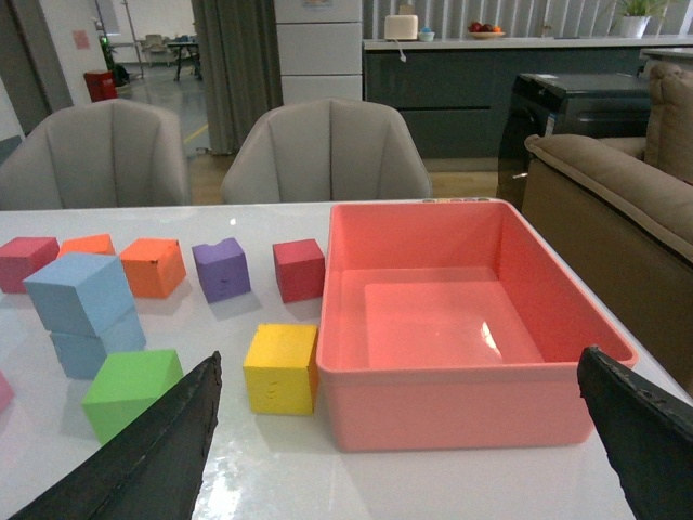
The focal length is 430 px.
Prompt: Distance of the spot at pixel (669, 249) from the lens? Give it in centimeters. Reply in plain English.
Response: The distance between the lens and the spot at pixel (669, 249) is 100.7 cm.

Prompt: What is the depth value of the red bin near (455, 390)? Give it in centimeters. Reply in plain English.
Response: The camera sees the red bin near (455, 390) at a depth of 32.9 cm.

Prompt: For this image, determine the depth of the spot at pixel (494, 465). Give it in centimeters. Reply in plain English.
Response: From where the picture was taken, the spot at pixel (494, 465) is about 36.4 cm away.

